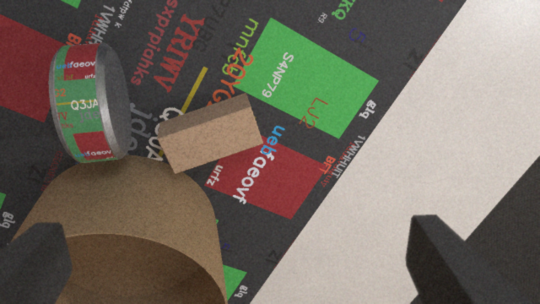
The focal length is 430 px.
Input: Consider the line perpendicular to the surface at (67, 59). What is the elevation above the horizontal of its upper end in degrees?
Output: 24 deg
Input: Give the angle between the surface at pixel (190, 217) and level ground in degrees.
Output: 88 deg
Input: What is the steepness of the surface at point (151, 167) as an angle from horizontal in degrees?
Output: 87 deg
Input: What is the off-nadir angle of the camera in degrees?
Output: 29 deg
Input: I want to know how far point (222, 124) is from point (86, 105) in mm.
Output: 108 millimetres
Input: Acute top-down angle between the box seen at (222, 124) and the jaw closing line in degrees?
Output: 16 deg
